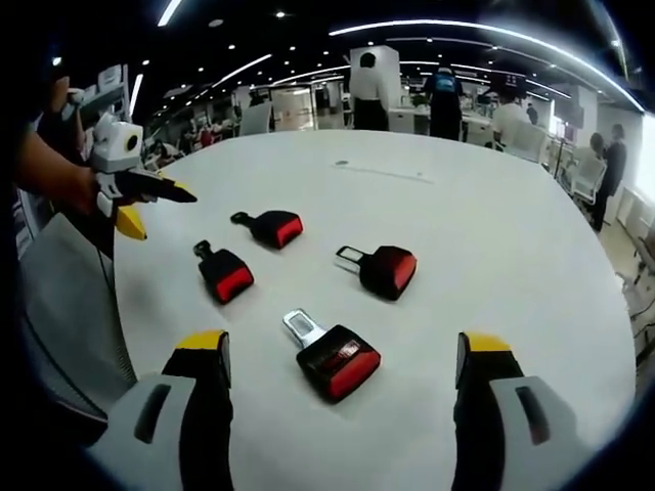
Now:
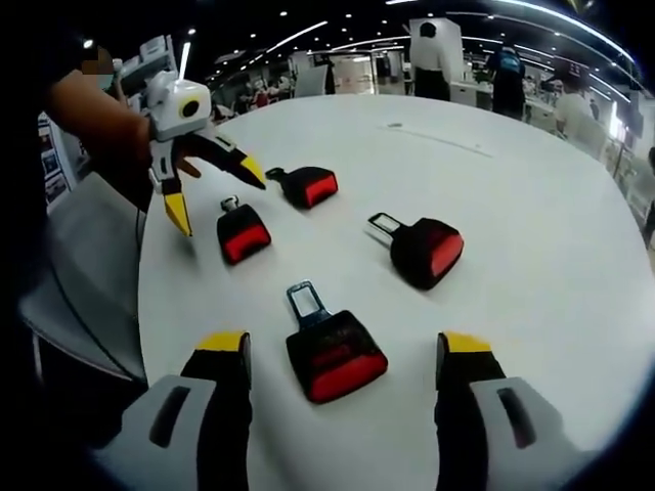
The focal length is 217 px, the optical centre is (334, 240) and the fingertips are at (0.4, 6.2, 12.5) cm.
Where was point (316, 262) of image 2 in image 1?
[299, 292]
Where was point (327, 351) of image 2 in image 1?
[332, 357]
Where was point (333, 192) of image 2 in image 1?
[299, 232]
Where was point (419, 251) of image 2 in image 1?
[383, 271]
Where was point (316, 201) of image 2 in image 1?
[286, 241]
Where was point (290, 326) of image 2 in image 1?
[294, 348]
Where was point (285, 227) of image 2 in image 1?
[262, 267]
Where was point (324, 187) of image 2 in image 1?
[292, 229]
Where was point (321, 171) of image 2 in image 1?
[287, 214]
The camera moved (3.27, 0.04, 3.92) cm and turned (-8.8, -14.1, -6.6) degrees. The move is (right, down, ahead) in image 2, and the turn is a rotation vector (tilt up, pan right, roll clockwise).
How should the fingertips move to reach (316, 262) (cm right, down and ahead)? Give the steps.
Same point in image 1: (299, 292)
Lens distortion: small
Corrected for the turn = (299, 292) rotated by (8.8, 14.1, 6.6) degrees = (349, 256)
Parallax in x = 349 - 316 = 33 px
Pixels from centre = 349 - 334 = 15 px
Depth = (focal length * move right - pixels from centre * move ahead) / parallax = (217 * 3.27 - 15 * 3.92) / 33 = (709.59 - 58.8) / 33 = 650.79 / 33 = 19.7 cm
Right of the camera = (x - centre x) * depth / focal length = (316 - 334) * 19.7 / 217 = -1.6 cm
Down from the camera = (y - centre y) * depth / focal length = (262 - 240) * 19.7 / 217 = 2.0 cm
Offset = (right, down, depth) - fingertips = (-1.6, 2.0, 19.7) - (0.4, 6.2, 12.5) = (-2.0, -4.2, 7.2) cm
Between the fingers? no
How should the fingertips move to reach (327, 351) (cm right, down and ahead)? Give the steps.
Same point in image 1: (332, 357)
Lens distortion: small
Corrected for the turn = (332, 357) rotated by (8.8, 14.1, 6.6) degrees = (373, 321)
Parallax in x = 373 - 327 = 46 px
Pixels from centre = 373 - 334 = 39 px
Depth = (focal length * move right - pixels from centre * move ahead) / parallax = (217 * 3.27 - 39 * 3.92) / 46 = (709.59 - 152.88) / 46 = 556.71 / 46 = 12.1 cm
Right of the camera ≈ -0.4 cm
Down from the camera ≈ 6.9 cm
Offset = (right, down, depth) - fingertips = (-0.4, 6.9, 12.1) - (0.4, 6.2, 12.5) = (-0.8, 0.7, -0.4) cm
Between the fingers? yes
